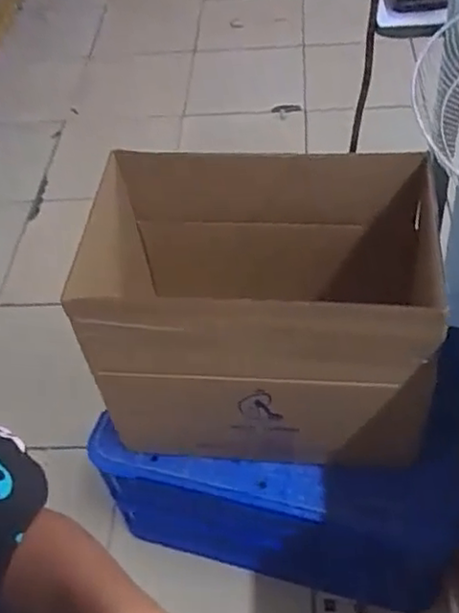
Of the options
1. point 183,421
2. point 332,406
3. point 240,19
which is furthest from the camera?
point 240,19

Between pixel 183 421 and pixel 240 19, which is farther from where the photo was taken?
pixel 240 19

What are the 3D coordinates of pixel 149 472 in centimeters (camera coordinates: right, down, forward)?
(-12.5, 26.1, 105.4)

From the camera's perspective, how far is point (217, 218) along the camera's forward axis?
40.73 inches

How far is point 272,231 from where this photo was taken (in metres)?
1.036

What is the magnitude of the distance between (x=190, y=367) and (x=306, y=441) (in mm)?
226

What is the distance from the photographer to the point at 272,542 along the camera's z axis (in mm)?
1089

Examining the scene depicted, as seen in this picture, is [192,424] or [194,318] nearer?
[194,318]

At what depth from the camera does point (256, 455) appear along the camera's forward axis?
3.304ft

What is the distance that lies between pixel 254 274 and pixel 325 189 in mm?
212

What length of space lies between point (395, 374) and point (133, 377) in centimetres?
33.8

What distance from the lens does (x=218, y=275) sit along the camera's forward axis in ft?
3.669

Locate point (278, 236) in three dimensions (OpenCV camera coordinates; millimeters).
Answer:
(77, -110, 1039)

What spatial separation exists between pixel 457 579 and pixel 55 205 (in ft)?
5.251

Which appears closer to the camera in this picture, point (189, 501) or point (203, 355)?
point (203, 355)

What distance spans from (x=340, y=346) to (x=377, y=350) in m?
0.042

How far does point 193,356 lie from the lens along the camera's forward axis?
2.716ft

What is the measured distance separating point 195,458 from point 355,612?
0.411 meters

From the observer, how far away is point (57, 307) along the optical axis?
171.1cm

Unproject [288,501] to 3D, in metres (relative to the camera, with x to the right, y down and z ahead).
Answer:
(0.089, 0.290, 0.991)

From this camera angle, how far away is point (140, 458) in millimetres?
1057

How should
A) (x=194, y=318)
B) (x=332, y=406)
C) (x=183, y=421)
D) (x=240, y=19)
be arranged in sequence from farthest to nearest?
(x=240, y=19) → (x=183, y=421) → (x=332, y=406) → (x=194, y=318)

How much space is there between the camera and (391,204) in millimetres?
958
